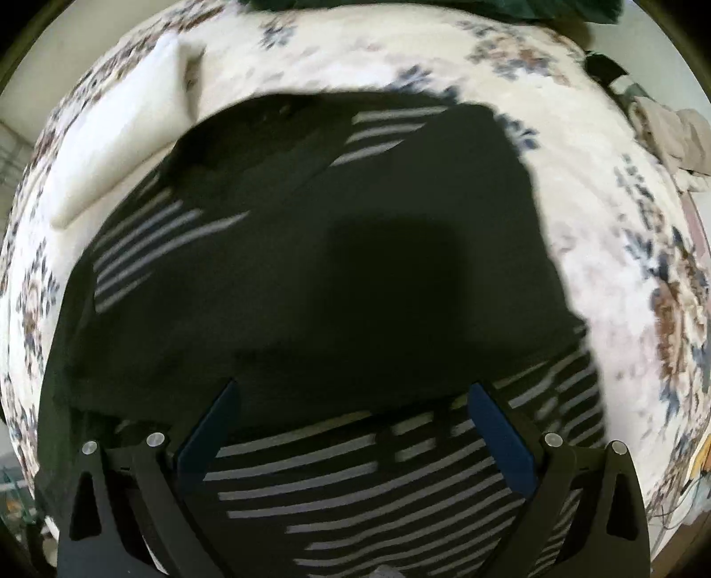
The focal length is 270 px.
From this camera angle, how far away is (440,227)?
0.170 metres

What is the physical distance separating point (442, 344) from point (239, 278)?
133 mm

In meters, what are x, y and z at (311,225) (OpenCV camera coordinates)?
(-0.030, -0.051, 0.173)

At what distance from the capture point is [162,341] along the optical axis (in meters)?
0.158

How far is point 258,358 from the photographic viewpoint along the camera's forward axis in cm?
15.2

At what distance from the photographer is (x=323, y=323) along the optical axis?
156 millimetres

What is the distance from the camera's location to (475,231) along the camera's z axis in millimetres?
169

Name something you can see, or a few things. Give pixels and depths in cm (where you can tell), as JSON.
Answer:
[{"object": "black striped garment", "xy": [311, 267], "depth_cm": 16.6}, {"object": "floral bedspread", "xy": [622, 276]}]

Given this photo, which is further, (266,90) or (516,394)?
(266,90)

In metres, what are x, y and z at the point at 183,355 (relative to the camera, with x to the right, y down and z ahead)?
(-0.117, 0.035, 0.156)

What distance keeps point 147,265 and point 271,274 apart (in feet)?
0.381

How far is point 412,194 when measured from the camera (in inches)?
6.92

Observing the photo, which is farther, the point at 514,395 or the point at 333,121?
the point at 333,121

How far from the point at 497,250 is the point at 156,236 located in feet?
0.853

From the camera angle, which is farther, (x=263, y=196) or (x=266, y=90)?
(x=266, y=90)

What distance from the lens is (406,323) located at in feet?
0.507

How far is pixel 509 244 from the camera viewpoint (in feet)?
0.548

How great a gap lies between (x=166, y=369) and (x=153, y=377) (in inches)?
0.65
